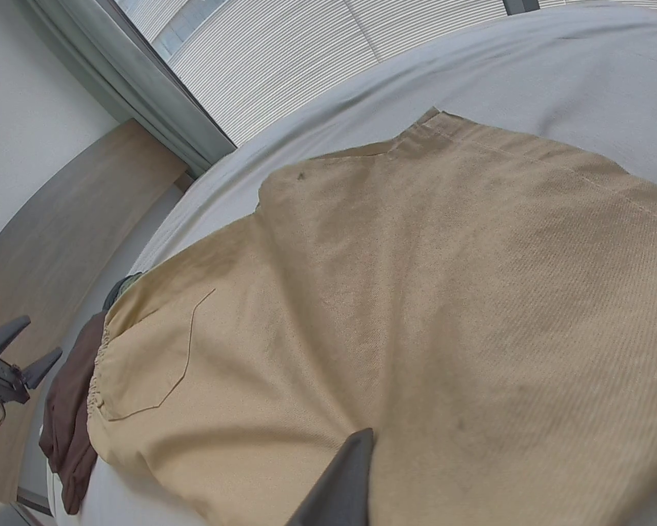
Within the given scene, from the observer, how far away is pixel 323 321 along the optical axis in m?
0.142

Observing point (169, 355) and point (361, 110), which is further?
point (361, 110)

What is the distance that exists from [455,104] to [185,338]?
13.01 inches

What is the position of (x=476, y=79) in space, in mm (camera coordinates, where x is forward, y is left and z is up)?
(254, -163, 225)

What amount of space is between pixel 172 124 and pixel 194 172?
0.259m

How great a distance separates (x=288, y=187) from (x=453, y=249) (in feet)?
0.477

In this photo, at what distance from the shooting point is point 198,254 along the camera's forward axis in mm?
244

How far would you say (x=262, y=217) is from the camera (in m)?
0.237

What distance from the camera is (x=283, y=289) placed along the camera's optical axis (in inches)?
7.32

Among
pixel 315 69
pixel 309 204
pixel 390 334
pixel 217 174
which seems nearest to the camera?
pixel 390 334

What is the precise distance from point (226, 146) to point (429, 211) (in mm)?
1313

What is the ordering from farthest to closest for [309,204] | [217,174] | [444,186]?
[217,174]
[309,204]
[444,186]

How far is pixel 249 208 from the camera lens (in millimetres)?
365

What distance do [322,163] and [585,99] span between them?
0.728 ft

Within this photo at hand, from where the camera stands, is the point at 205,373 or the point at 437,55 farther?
the point at 437,55

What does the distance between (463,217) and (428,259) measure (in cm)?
3.2

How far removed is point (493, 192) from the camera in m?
0.132

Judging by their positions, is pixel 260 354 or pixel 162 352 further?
pixel 162 352

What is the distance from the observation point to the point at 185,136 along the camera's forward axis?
3.777ft

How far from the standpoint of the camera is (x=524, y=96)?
0.569 ft

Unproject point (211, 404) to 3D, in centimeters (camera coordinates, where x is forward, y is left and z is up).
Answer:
(15.2, 7.8, -8.7)

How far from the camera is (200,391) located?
0.166 metres

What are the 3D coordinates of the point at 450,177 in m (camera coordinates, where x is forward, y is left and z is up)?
(0.158, -0.076, 0.057)
